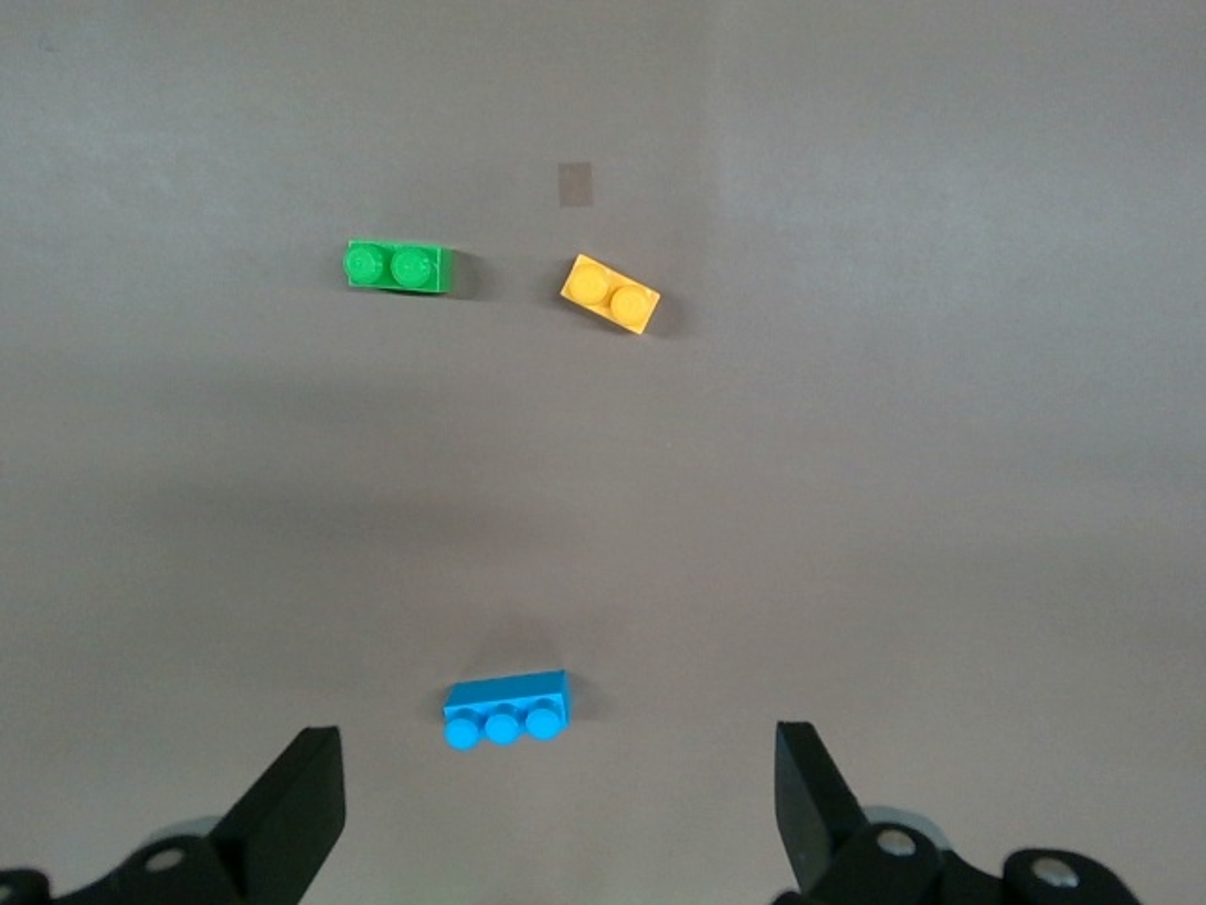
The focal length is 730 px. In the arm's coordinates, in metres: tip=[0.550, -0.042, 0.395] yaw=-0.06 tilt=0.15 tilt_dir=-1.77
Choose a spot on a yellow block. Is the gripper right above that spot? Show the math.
Yellow block: at (592, 287)
Where the gripper would land: (605, 418)
Gap right in the picture ~ -0.006 m
Gap up in the picture ~ 0.097 m
Picture right, in the arm's axes = (cos(yaw), sin(yaw)) = (cos(-0.06), sin(-0.06)) = (0.998, -0.060)
Picture up, in the arm's axes = (-sin(yaw), cos(yaw)) = (0.060, 0.998)
Move = gap right * picture right + gap up * picture up = -0.006 * (0.998, -0.060) + 0.097 * (0.060, 0.998) = (0.000, 0.097) m
Goal = tip + move = (0.550, -0.042) + (0.000, 0.097) = (0.550, 0.055) m
Length of the move = sqrt(0.000**2 + 0.097**2) = 0.097 m
Lined up (within 0.02 m)? 0.097 >= 0.02, so no
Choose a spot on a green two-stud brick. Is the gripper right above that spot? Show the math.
Green two-stud brick: at (374, 264)
Where the gripper would land: (605, 418)
Gap right in the picture ~ -0.151 m
Gap up in the picture ~ 0.115 m
Picture right, in the arm's axes = (cos(yaw), sin(yaw)) = (cos(-0.06), sin(-0.06)) = (0.998, -0.060)
Picture up, in the arm's axes = (-sin(yaw), cos(yaw)) = (0.060, 0.998)
Move = gap right * picture right + gap up * picture up = -0.151 * (0.998, -0.060) + 0.115 * (0.060, 0.998) = (-0.144, 0.124) m
Goal = tip + move = (0.550, -0.042) + (-0.144, 0.124) = (0.406, 0.082) m
Length of the move = sqrt((-0.144)**2 + 0.124**2) = 0.190 m
Lined up (within 0.02 m)? 0.190 >= 0.02, so no
